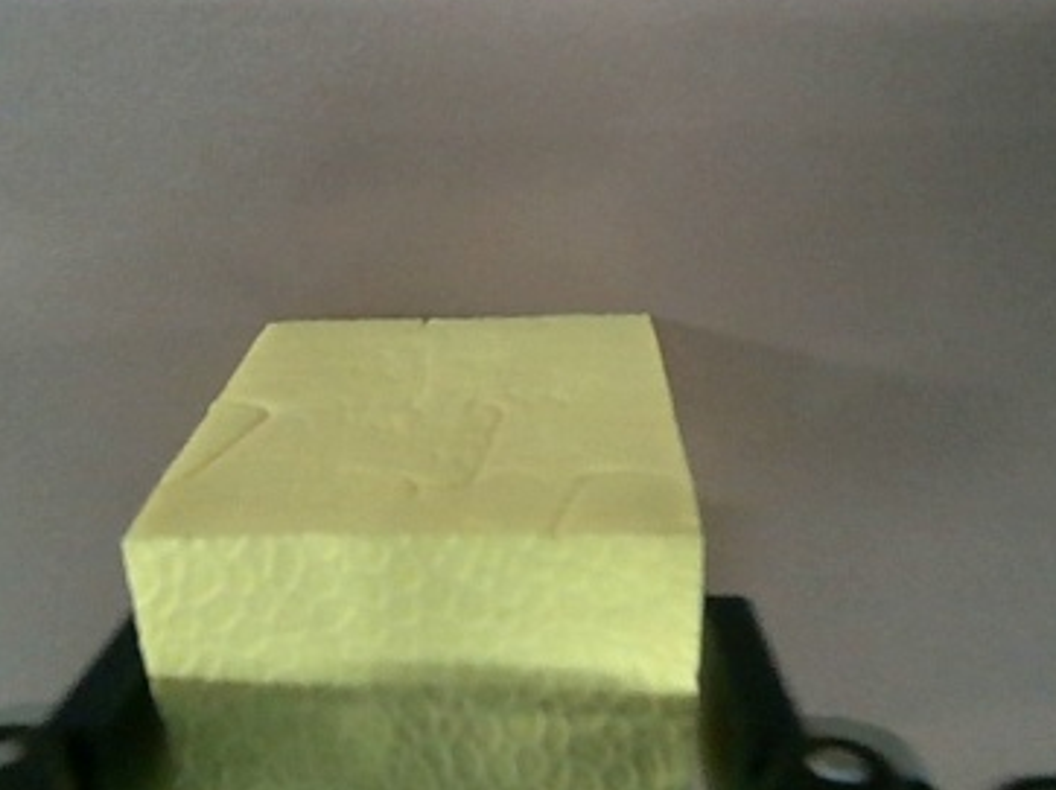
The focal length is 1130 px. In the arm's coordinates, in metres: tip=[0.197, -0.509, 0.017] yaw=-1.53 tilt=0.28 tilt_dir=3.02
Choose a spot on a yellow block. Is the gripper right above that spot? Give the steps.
Yellow block: pixel (427, 558)
Where the gripper would land: (448, 675)
Gap right in the picture ≈ 0.004 m
Gap up in the picture ≈ 0.047 m
Picture right, in the arm's axes = (cos(yaw), sin(yaw)) = (cos(-1.53), sin(-1.53)) = (0.041, -0.999)
Picture up, in the arm's axes = (-sin(yaw), cos(yaw)) = (0.999, 0.041)
Move = gap right * picture right + gap up * picture up = 0.004 * (0.041, -0.999) + 0.047 * (0.999, 0.041) = (0.047, -0.002) m
Target = tip + move = (0.197, -0.509) + (0.047, -0.002) = (0.244, -0.511) m
Distance to move = sqrt(0.047^2 + (-0.002)^2) = 0.047 m
Lined up (within 0.02 m)? 0.047 >= 0.02, so no
